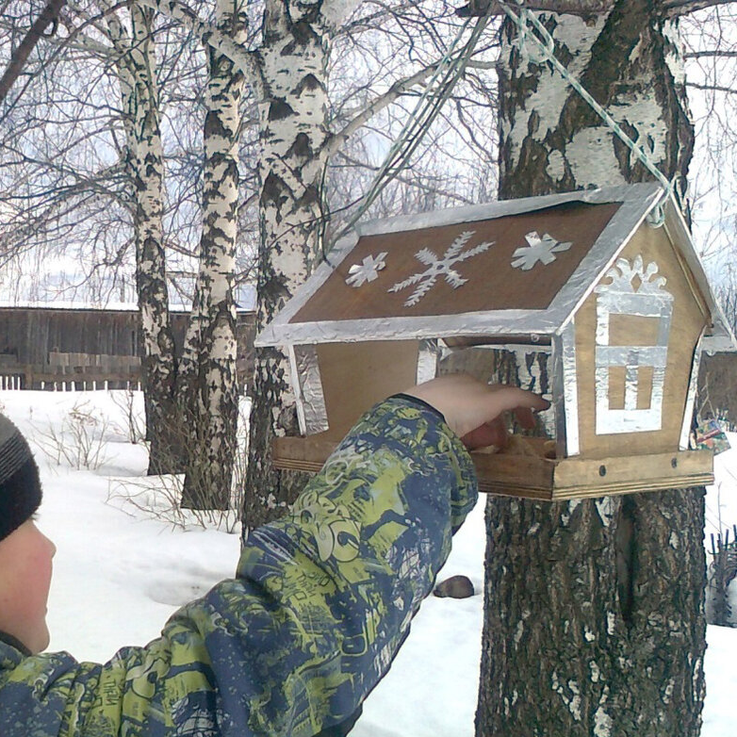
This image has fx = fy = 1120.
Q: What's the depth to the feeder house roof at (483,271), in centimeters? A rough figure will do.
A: Roughly 90 centimeters
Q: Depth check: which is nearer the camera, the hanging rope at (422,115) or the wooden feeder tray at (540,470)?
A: The wooden feeder tray
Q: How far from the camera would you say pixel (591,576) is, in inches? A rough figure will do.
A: Roughly 45 inches
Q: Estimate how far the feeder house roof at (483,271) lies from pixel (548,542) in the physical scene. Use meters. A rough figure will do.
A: Roughly 0.39 meters
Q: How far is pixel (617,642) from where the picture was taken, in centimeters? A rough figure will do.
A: Roughly 116 centimeters
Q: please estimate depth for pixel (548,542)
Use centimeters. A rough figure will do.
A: Roughly 117 centimeters
